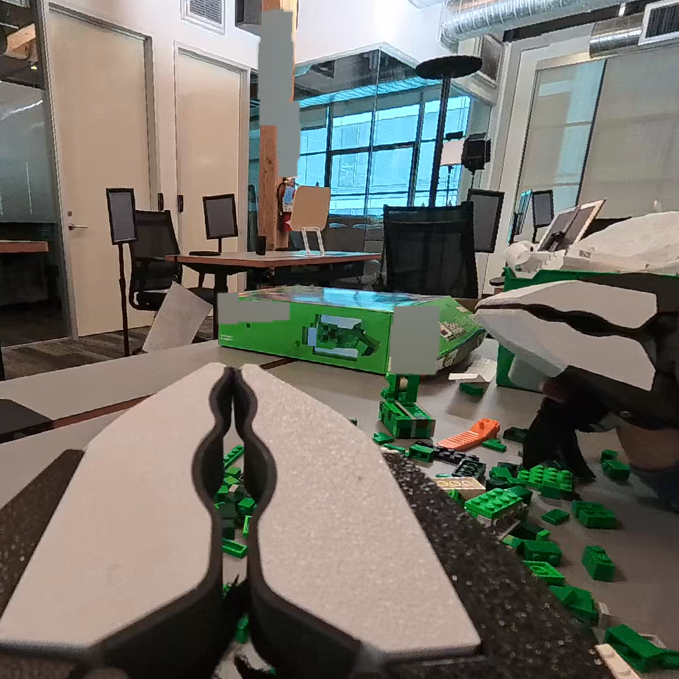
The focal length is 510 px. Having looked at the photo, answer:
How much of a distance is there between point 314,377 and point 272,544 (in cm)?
54.2

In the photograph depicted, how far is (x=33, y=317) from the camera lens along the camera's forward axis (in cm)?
377.5

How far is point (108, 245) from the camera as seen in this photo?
4.226 meters

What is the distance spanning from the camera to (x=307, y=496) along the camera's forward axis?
0.084 meters

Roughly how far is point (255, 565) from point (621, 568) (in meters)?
0.278

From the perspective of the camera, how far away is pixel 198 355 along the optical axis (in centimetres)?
68.9

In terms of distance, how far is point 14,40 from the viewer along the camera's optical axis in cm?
344.1

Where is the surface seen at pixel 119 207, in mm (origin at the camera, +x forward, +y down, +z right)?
(2901, -750, -1297)

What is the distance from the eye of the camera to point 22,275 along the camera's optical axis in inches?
144.74

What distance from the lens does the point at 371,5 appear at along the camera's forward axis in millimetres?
4842

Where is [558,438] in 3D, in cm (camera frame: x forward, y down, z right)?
(35.8, 6.8, 13.4)

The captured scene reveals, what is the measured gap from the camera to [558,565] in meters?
0.280

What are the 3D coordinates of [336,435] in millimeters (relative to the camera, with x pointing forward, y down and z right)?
(101, 20, -1)

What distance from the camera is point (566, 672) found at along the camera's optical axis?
0.208 feet
